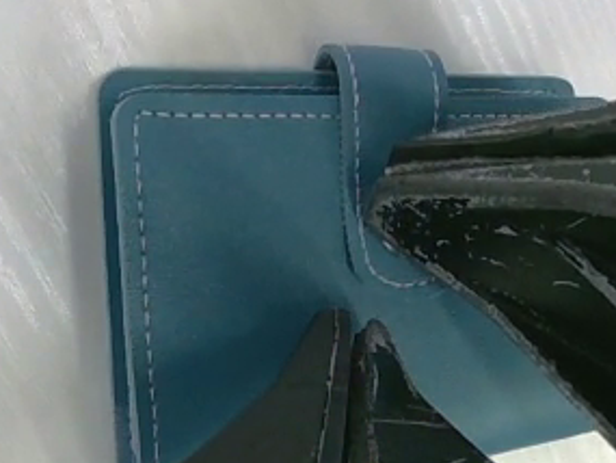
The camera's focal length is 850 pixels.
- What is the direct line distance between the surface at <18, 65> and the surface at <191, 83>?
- As the crow flies, the surface at <18, 65> to the surface at <191, 83> is 2.9 centimeters.
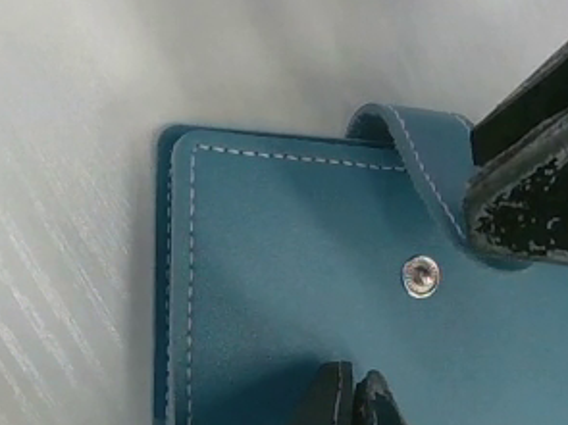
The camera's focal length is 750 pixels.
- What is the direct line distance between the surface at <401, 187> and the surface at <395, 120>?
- As the crow flies, the surface at <401, 187> to the surface at <395, 120> is 1.4 centimeters.
